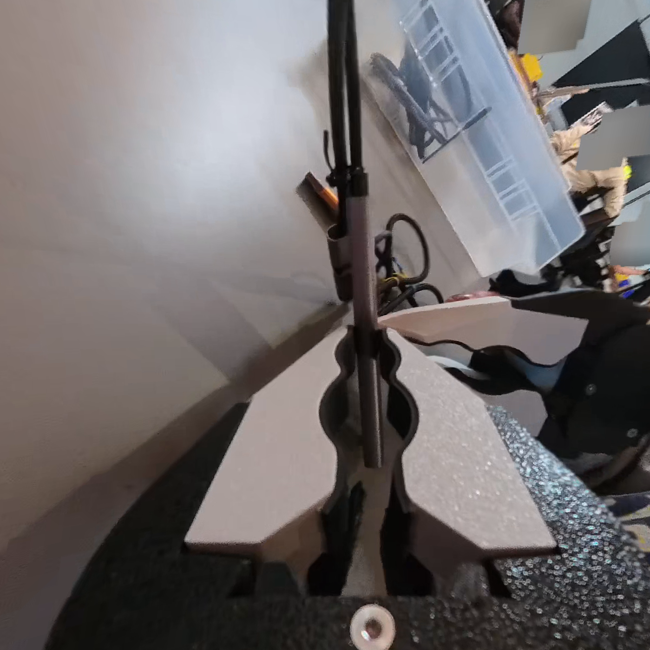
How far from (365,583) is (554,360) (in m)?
0.132

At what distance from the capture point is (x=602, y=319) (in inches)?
6.47

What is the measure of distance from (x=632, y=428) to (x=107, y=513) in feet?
0.767

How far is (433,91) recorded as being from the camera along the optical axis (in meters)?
0.346

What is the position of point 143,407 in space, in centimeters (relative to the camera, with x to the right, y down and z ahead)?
(-5.2, 2.5, 11.4)

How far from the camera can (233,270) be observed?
16.2 cm

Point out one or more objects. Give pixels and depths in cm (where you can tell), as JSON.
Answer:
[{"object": "grey hub", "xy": [364, 324], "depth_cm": 13.7}, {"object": "pale bench", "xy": [91, 165], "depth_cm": 14.1}, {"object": "clear bin", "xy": [477, 117]}]

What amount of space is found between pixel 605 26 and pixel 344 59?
6566 mm

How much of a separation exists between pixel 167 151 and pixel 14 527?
0.452 ft

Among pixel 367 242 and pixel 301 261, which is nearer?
pixel 367 242

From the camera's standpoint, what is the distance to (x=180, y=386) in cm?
12.5

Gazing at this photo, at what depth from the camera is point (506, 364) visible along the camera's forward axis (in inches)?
7.98

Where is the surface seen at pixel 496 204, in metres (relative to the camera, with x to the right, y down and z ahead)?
(0.166, -0.114, 0.357)

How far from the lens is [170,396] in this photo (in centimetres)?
12.1

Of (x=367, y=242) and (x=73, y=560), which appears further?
(x=367, y=242)

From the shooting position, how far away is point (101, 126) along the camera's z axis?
15.0 centimetres

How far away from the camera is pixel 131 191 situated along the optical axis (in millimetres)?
146

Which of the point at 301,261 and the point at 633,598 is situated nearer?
the point at 633,598
